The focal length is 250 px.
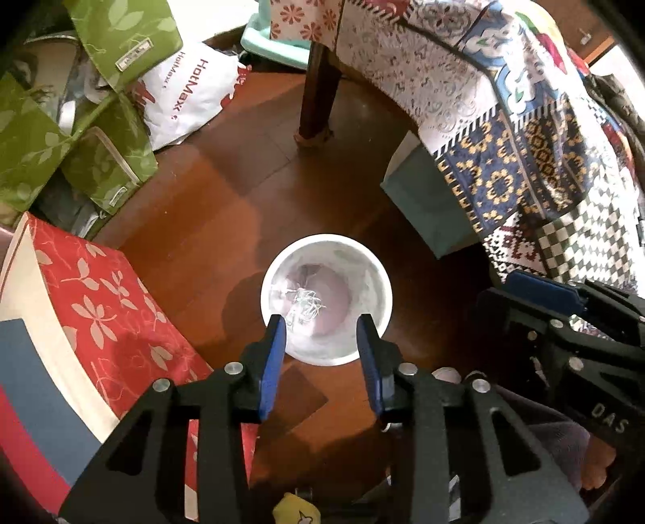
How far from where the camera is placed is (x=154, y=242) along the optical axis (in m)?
0.483

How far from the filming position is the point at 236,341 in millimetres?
482

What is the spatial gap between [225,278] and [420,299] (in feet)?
1.464

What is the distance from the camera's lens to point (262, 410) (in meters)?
0.065

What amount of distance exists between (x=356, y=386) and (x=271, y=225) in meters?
0.410

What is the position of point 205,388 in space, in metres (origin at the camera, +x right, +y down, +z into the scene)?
(-0.038, 0.042, 0.066)

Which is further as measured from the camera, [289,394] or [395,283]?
[395,283]

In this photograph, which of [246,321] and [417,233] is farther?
[417,233]

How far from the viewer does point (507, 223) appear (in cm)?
23.8

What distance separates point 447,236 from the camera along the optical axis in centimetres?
52.3

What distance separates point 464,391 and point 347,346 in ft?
1.030

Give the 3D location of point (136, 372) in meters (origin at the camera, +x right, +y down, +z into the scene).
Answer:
(-0.246, 0.148, 0.231)

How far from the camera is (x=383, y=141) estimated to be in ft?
2.045

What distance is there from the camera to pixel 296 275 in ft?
1.626

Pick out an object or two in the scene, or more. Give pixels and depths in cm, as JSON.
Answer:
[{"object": "dark wooden leg", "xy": [319, 81], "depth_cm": 37.8}, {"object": "dark wooden floor", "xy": [226, 194], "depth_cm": 53.0}, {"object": "white bucket", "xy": [327, 300], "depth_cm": 49.5}]

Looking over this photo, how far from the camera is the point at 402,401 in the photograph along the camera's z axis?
0.065m

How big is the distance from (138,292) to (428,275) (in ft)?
2.170

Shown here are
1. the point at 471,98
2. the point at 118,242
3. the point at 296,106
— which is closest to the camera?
the point at 471,98
